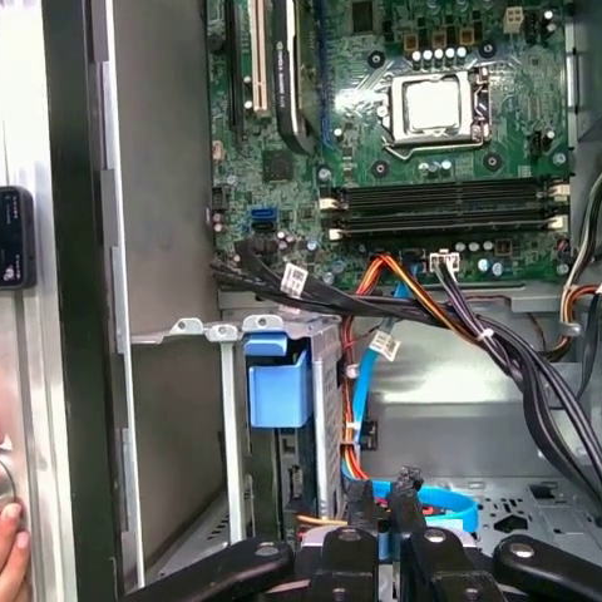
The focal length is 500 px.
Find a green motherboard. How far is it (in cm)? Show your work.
Position in the image: (395, 126)
Endpoints: (213, 144), (567, 144)
Span in the image = 567 - 213 = 354 px
Physical span ≈ 24.3 cm
Distance from the camera = focal length × physical span / span in the image = 500 × 24.3 / 354 = 34.3 cm
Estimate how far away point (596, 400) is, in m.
0.284
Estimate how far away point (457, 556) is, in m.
0.101
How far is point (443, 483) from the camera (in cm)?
36.1
